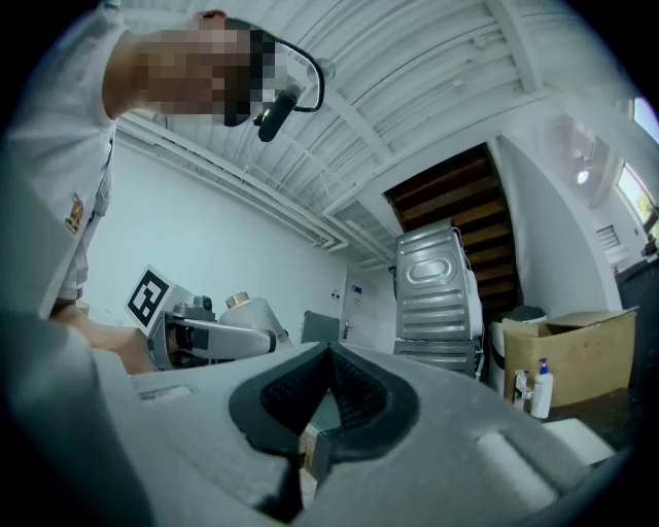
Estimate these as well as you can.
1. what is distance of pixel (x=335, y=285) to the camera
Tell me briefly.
269 cm.
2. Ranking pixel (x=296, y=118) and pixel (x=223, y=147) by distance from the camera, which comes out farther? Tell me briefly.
Pixel (x=223, y=147), by depth.
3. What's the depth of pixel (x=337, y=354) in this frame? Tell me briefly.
Maybe 10 cm.
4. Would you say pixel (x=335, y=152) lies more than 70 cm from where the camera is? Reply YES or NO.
YES
